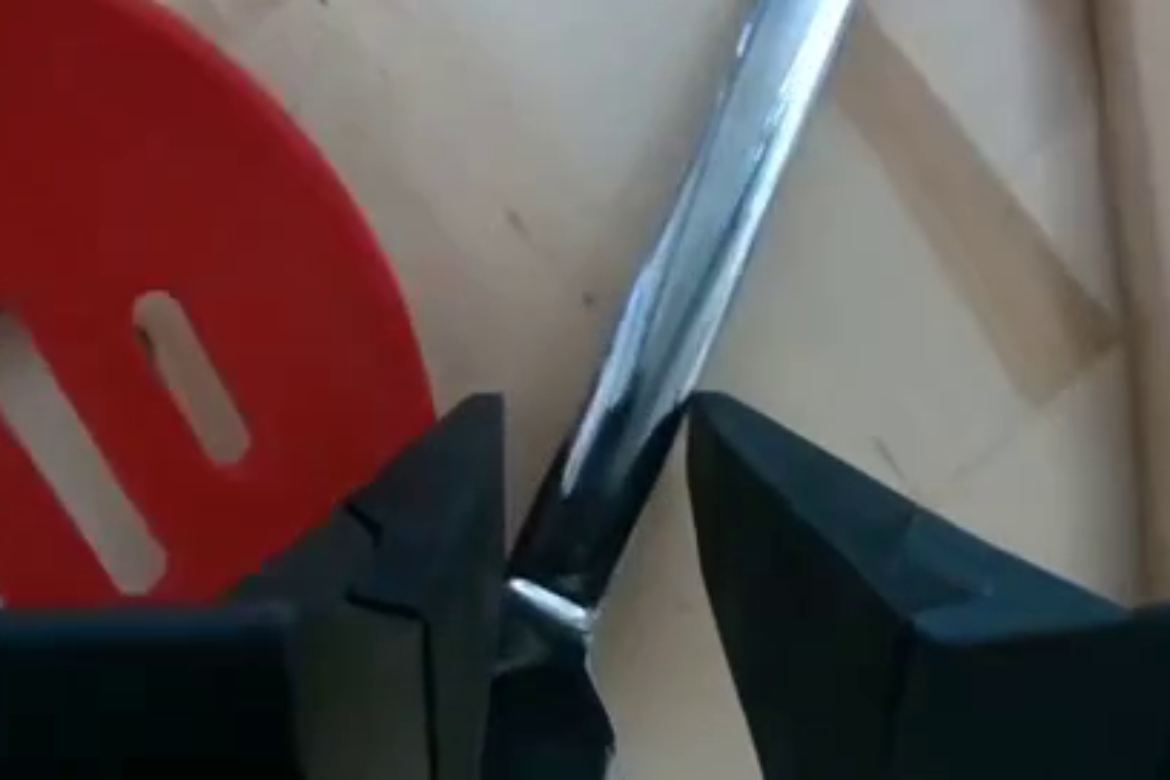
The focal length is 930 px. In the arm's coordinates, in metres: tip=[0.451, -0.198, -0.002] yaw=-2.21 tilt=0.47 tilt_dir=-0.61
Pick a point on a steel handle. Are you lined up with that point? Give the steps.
Steel handle: at (606, 468)
Spot straight below the gripper: (605, 434)
Gap right in the image ≈ -0.001 m
Gap up in the image ≈ -0.004 m
Image right, in the arm's axes = (cos(yaw), sin(yaw)) = (cos(-2.21), sin(-2.21)) = (-0.597, -0.803)
Image up, in the arm's axes = (-sin(yaw), cos(yaw)) = (0.803, -0.597)
Move = gap right × image right + gap up × image up = -0.001 × (-0.597, -0.803) + (-0.004) × (0.803, -0.597) = (-0.003, 0.003) m
Target = tip + move = (0.451, -0.198) + (-0.003, 0.003) = (0.448, -0.195) m
Length of the move = √((-0.003)² + 0.003²) = 0.004 m
Lined up (within 0.02 m)? 0.004 < 0.02, so yes
